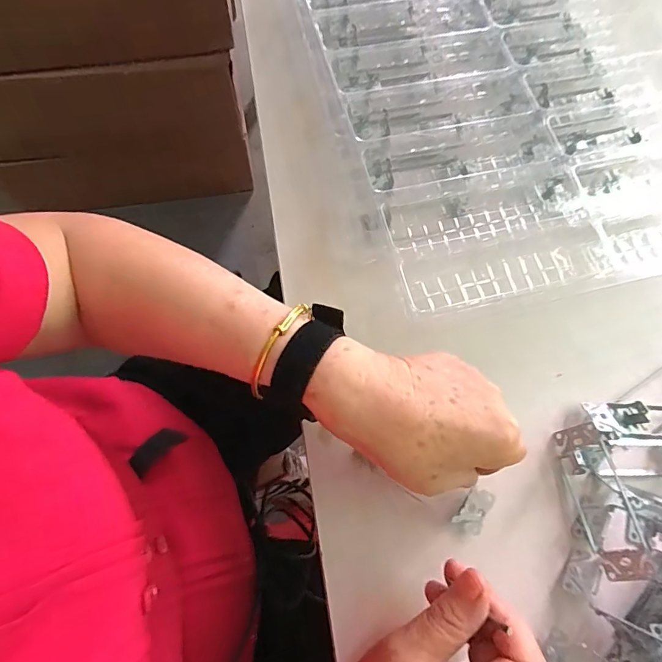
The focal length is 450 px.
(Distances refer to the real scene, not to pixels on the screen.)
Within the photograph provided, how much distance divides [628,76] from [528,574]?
1.528ft

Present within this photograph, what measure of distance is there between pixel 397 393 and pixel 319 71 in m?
0.367

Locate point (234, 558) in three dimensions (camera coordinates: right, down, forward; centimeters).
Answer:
(-8.2, 19.4, 38.0)

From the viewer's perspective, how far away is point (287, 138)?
1.477 feet

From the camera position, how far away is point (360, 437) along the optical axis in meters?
0.243

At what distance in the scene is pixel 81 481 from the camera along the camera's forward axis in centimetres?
23.3

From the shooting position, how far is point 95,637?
0.672 ft

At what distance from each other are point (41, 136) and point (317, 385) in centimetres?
108.9

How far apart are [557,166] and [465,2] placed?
0.661 ft

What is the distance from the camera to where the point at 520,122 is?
16.17 inches

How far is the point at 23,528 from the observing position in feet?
0.654

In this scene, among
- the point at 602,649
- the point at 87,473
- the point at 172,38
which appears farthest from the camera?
the point at 172,38

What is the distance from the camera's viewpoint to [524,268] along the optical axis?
372 mm

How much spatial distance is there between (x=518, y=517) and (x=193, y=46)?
962 millimetres

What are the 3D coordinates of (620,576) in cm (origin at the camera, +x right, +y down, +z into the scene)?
(20.1, 17.0, 30.9)

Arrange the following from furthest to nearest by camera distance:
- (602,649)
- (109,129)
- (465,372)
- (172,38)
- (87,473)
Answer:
(109,129)
(172,38)
(602,649)
(465,372)
(87,473)

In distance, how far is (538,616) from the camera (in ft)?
1.024

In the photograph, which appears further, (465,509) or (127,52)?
(127,52)

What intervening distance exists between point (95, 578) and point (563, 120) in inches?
19.52

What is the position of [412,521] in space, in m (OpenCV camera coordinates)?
(0.061, 0.143, 0.334)

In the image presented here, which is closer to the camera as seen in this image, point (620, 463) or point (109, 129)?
point (620, 463)

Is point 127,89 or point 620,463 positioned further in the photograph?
point 127,89

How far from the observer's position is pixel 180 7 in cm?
80.5
